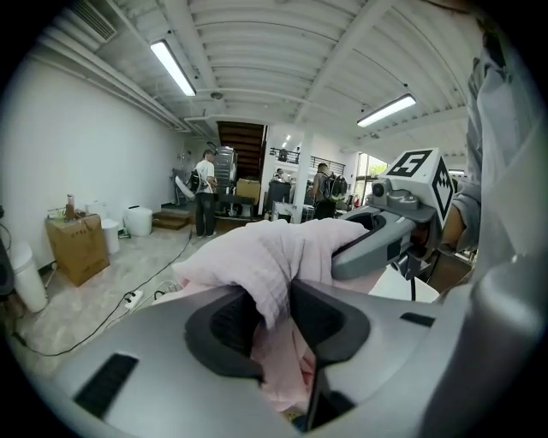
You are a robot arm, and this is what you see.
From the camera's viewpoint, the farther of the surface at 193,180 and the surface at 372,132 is the surface at 372,132.
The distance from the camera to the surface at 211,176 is 2.13 m.
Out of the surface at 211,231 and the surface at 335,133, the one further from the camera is the surface at 335,133.
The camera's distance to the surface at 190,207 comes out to 3.40 m.
